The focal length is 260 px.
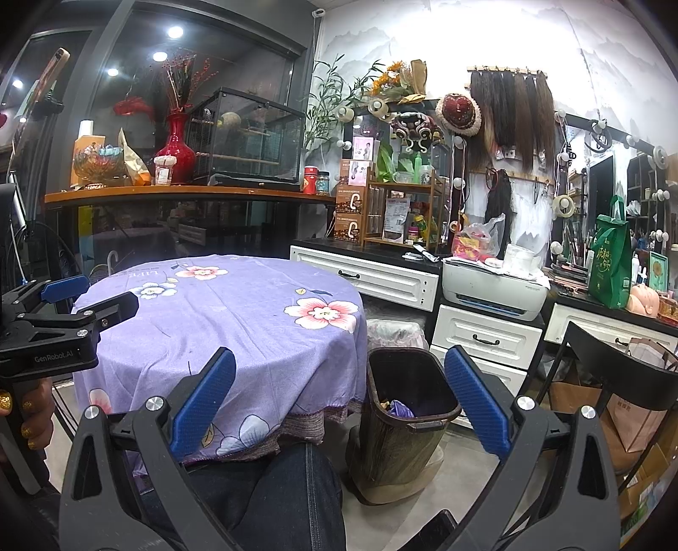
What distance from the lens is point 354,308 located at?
0.574 m

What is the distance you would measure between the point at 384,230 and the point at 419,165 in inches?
15.05

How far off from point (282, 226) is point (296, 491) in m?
1.762

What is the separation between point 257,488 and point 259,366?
204mm

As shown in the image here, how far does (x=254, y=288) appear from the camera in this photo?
0.644 m

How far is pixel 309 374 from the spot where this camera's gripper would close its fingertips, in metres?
0.274

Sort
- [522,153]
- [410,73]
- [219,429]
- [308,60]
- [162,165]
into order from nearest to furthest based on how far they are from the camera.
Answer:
[219,429] → [162,165] → [522,153] → [410,73] → [308,60]

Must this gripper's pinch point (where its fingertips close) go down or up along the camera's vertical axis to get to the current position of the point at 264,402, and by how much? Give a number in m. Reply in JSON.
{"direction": "down", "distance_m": 0.146}

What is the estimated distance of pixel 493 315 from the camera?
835mm

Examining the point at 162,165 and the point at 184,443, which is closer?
the point at 184,443

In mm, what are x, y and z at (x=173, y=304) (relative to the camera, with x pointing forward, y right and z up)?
(480, -358, -65)

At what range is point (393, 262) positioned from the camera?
1054mm

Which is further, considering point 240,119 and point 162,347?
point 240,119

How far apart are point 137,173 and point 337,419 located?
1.034m

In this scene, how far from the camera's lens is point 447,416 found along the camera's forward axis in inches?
17.66

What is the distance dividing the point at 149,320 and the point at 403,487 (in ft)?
2.627

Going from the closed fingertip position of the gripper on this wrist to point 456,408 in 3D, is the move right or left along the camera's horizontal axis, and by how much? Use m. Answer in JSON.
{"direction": "right", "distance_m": 0.250}

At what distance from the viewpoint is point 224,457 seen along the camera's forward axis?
0.327 meters

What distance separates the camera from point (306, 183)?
1433 millimetres

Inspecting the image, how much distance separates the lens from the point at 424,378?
0.704m

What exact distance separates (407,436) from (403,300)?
2.078 feet

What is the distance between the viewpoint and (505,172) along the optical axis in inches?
39.51

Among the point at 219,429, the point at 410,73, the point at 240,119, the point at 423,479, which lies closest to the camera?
the point at 219,429

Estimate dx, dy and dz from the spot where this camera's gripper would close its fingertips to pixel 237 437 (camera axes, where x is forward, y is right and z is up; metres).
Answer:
(0.173, -0.148, -0.199)

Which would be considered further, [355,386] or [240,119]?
[240,119]

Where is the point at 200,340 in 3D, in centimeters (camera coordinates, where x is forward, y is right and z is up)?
(36.2, -21.9, -10.5)

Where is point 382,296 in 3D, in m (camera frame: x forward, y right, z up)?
(1.096, 0.182, -0.096)
